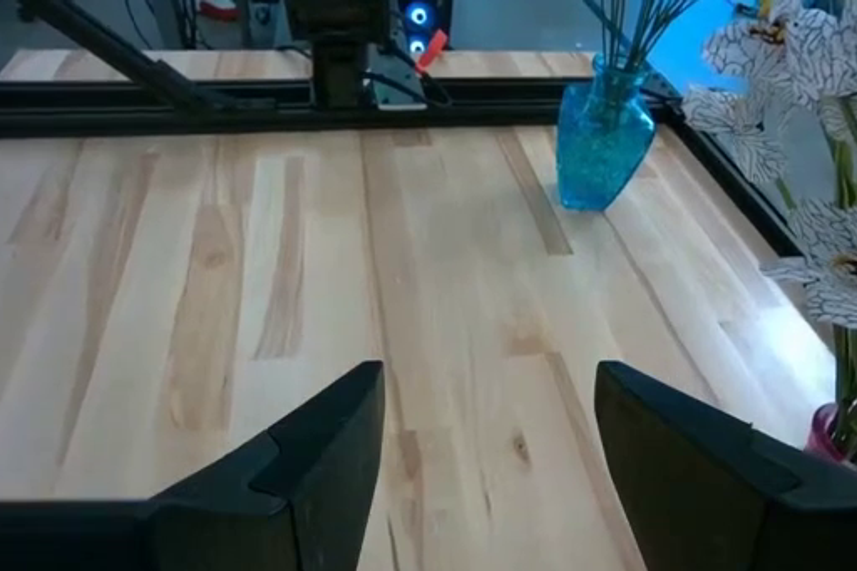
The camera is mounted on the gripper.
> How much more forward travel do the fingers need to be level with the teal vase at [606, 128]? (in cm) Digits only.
35.9
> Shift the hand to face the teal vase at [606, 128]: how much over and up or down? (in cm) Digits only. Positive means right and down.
(+11.2, -2.8)
